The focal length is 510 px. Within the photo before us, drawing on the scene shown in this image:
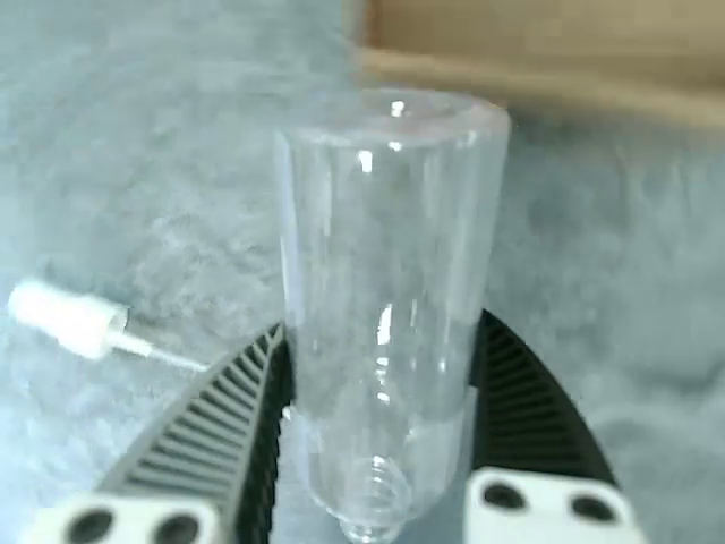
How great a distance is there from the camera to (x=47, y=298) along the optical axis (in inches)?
8.69

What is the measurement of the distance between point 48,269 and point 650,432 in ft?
0.91

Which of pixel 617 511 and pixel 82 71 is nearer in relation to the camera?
pixel 617 511

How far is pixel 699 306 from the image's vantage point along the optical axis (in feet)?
0.72

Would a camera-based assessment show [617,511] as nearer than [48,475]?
Yes

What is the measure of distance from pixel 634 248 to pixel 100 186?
0.22m

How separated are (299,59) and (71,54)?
8.9 centimetres

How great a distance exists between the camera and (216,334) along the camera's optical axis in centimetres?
22.3

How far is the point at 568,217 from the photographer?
0.21m

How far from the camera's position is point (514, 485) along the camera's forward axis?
78 mm

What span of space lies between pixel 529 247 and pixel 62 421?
219 millimetres

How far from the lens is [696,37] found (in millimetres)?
199

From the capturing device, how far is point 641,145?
0.21 m

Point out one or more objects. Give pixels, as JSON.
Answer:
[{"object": "uncapped bottle", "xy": [391, 227]}]

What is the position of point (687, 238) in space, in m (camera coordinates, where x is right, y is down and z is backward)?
(0.136, -0.015, -0.214)

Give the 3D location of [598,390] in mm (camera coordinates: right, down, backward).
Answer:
(106, 51, -229)

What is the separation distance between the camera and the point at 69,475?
0.24 m
